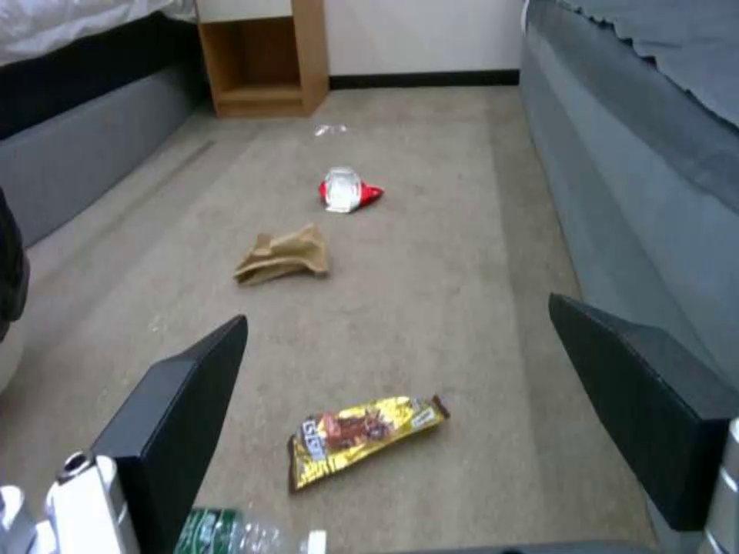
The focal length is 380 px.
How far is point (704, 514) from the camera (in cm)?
7.7
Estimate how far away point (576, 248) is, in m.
0.65
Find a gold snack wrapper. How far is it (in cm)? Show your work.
Pixel: (332, 441)
Endpoints: (290, 460), (421, 398)
Apparent size = sqrt((421 - 290)**2 + (460 - 398)**2) = 145 px
True size ~ 17.9 cm
Distance = focal length * true size / apparent size = 380 * 17.9 / 145 = 46.9 cm
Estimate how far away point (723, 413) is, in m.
0.07
